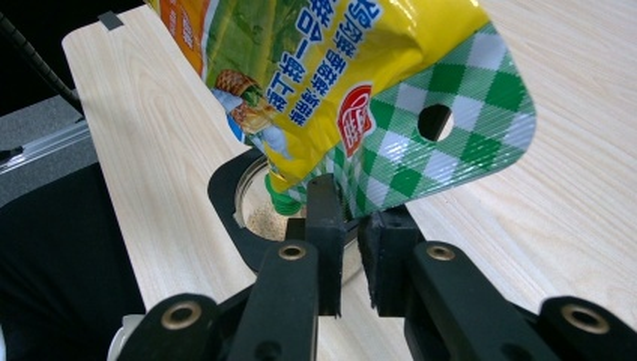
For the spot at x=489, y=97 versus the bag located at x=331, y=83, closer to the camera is the spot at x=489, y=97.
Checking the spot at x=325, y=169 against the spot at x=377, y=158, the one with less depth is the spot at x=377, y=158.
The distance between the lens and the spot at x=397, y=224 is 7.8cm.
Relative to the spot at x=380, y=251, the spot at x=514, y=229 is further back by 15.4cm.
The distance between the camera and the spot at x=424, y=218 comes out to 24.3cm.
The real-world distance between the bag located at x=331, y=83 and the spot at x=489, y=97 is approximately 5.6cm.
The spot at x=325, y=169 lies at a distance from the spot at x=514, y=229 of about 17.8cm.
